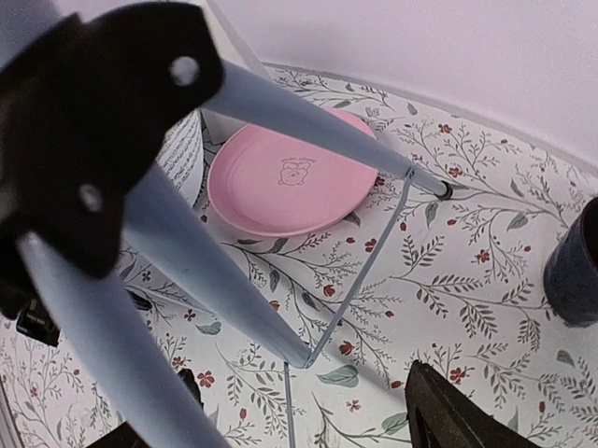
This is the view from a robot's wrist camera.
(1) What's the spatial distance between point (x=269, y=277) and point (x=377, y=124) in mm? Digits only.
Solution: 239
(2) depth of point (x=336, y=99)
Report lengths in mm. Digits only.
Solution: 442
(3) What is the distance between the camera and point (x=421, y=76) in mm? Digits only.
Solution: 410
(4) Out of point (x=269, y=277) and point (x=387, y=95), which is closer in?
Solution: point (x=269, y=277)
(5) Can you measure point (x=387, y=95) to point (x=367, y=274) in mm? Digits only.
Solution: 279
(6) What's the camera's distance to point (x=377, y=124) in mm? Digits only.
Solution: 393
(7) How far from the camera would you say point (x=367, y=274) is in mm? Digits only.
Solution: 284
